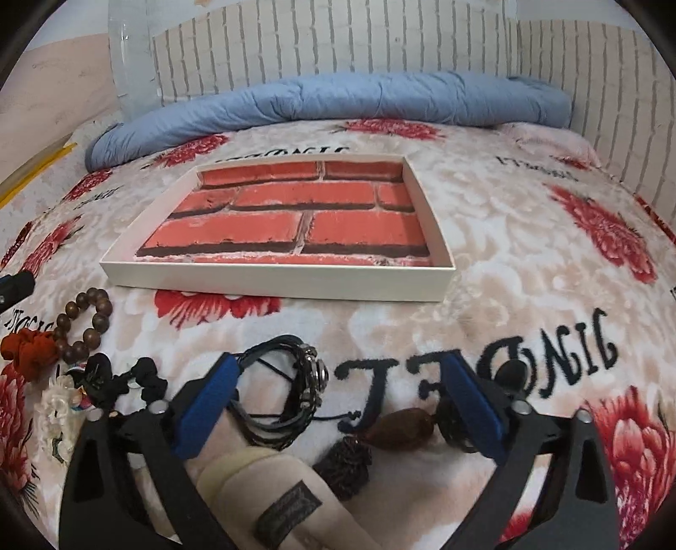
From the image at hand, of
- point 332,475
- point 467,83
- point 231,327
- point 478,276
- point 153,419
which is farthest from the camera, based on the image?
point 467,83

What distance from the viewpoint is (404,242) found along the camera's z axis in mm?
238

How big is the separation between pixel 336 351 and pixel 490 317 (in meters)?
0.113

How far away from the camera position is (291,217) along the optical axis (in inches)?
10.77

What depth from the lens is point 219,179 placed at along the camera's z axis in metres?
0.361

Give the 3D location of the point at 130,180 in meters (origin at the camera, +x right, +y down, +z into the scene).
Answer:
(-0.556, -0.260, 0.495)

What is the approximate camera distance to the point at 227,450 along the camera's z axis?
0.362 feet

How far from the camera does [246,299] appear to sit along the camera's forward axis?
19.5 cm

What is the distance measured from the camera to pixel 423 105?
0.631 metres

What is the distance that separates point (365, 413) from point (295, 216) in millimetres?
211

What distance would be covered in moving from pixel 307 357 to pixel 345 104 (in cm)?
75.6

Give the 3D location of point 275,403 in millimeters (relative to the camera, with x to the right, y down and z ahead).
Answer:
(-37, 73, 135)

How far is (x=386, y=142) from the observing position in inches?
17.63

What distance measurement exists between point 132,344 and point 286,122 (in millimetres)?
760

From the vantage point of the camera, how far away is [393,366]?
15.2 centimetres

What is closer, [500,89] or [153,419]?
[153,419]

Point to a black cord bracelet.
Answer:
[292,381]

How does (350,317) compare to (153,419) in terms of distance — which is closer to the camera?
(153,419)

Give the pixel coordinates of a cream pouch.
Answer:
(271,499)

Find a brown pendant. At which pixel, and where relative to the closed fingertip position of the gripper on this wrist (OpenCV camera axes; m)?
(402, 427), offset (0.032, 0.043, -0.011)
